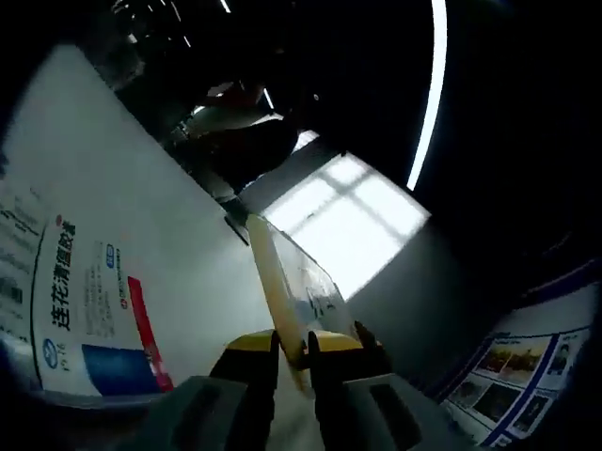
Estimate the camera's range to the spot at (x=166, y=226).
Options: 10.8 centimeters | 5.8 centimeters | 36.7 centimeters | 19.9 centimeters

36.7 centimeters

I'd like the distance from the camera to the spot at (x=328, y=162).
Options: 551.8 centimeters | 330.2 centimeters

330.2 centimeters

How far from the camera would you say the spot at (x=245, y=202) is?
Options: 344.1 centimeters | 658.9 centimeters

344.1 centimeters

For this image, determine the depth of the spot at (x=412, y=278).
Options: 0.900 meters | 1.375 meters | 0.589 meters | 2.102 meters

2.102 meters

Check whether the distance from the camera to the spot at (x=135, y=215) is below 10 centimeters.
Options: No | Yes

No

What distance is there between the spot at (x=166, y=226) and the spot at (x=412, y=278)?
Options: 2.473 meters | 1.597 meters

2.473 meters

